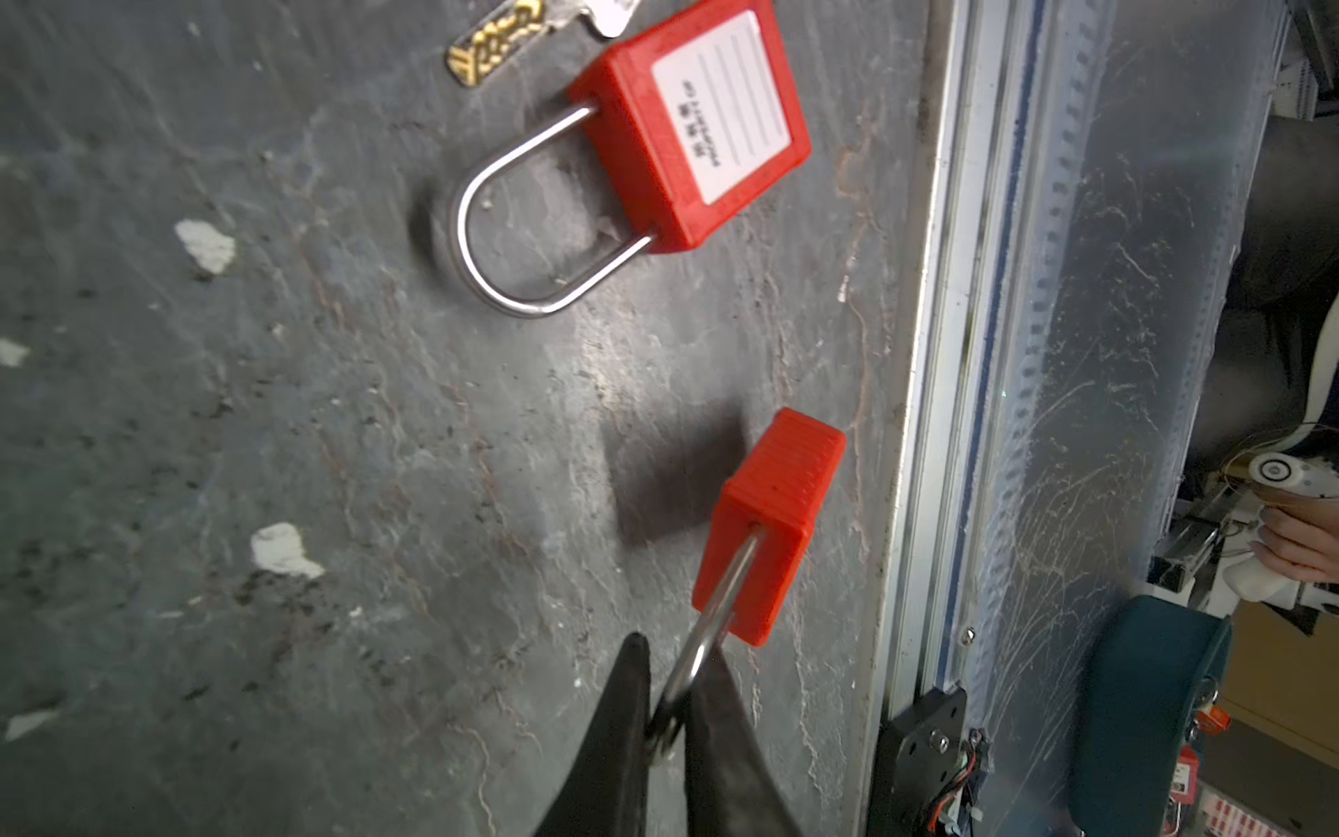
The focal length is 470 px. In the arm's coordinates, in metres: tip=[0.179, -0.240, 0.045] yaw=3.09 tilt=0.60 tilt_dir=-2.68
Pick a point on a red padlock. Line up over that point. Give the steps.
Red padlock: at (685, 109)
Spot straight below the gripper: (590, 575)
Error right in the picture ≈ 0.015 m
Error up in the picture ≈ 0.104 m
Picture right, in the arm's axes = (cos(yaw), sin(yaw)) = (cos(3.09), sin(3.09)) = (-0.999, 0.052)
Picture up, in the arm's axes = (-sin(yaw), cos(yaw)) = (-0.052, -0.999)
Move = error right × picture right + error up × picture up = 0.015 × (-0.999, 0.052) + 0.104 × (-0.052, -0.999) = (-0.020, -0.103) m
Goal = tip + move = (0.179, -0.240) + (-0.020, -0.103) = (0.159, -0.343) m
Distance to move = √((-0.020)² + (-0.103)²) = 0.105 m
Lined up already (within 0.02 m)? 0.105 ≥ 0.02, so no
